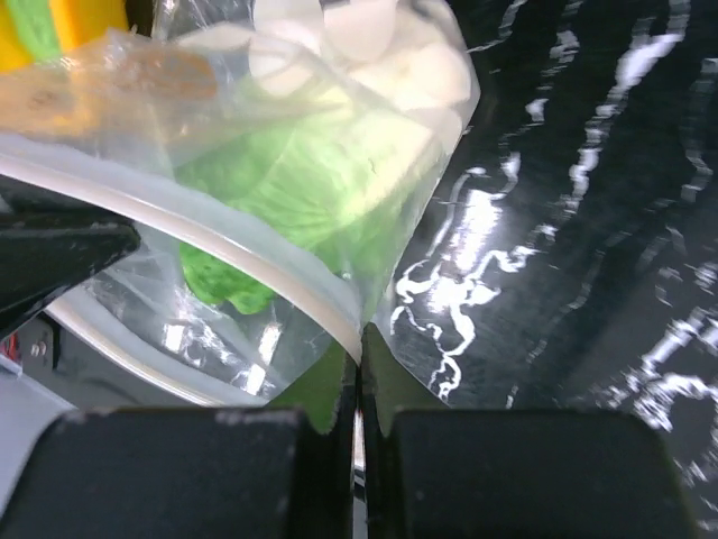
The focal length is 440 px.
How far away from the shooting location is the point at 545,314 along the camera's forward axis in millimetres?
287

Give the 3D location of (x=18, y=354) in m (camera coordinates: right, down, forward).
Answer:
(-0.400, 0.093, 0.503)

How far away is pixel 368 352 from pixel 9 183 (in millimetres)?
104

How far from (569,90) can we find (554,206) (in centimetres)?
6.4

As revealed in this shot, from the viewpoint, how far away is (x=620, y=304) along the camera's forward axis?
0.269 metres

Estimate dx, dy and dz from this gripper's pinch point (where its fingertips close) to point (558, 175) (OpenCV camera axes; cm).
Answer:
(11.5, -7.6, 10.4)

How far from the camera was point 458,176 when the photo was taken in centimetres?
27.2

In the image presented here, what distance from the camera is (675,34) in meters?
0.213

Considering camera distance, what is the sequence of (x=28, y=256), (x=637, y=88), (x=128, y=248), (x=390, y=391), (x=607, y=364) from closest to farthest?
1. (x=390, y=391)
2. (x=28, y=256)
3. (x=128, y=248)
4. (x=637, y=88)
5. (x=607, y=364)

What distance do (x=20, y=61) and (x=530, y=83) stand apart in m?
0.332

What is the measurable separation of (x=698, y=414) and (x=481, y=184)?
0.203m

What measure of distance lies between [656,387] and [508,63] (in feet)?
0.730

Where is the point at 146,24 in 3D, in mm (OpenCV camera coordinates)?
(-151, -174, 302)

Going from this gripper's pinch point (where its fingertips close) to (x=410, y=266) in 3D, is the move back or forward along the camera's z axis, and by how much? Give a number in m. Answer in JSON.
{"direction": "forward", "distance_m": 0.157}

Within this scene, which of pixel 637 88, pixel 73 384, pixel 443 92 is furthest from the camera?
pixel 73 384

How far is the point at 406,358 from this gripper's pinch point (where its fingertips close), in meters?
0.195

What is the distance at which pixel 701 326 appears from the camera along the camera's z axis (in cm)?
25.8

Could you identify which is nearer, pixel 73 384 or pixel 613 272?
pixel 613 272

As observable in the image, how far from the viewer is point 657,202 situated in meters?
0.242

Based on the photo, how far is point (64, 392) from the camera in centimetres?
50.2

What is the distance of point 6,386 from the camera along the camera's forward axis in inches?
21.47

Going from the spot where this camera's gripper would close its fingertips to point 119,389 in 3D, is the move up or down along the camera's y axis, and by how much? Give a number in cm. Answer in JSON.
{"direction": "down", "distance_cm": 10.4}

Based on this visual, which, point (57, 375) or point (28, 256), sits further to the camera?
point (57, 375)

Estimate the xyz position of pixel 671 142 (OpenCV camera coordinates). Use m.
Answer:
(0.163, -0.070, 0.229)

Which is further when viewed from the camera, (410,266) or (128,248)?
(410,266)

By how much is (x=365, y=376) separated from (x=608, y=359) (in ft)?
0.809

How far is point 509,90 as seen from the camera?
24.5 centimetres
